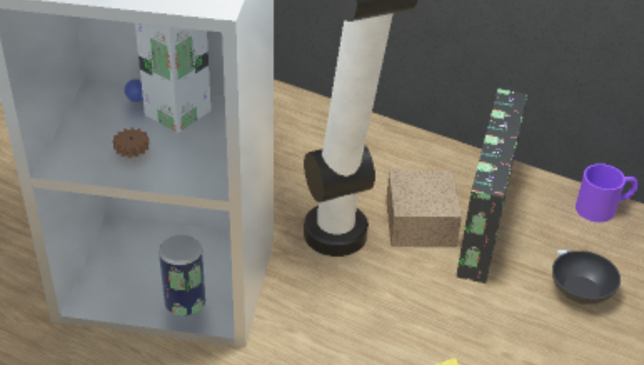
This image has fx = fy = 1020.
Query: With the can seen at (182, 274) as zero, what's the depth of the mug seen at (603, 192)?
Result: ~25 centimeters.
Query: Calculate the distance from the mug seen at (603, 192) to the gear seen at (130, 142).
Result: ~84 centimeters.
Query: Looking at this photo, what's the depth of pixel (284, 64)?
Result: ~241 centimeters.
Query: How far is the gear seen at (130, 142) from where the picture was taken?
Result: ~146 centimeters.
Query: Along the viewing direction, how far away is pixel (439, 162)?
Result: ~196 centimeters.
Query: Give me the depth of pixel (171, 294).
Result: ~158 centimeters.
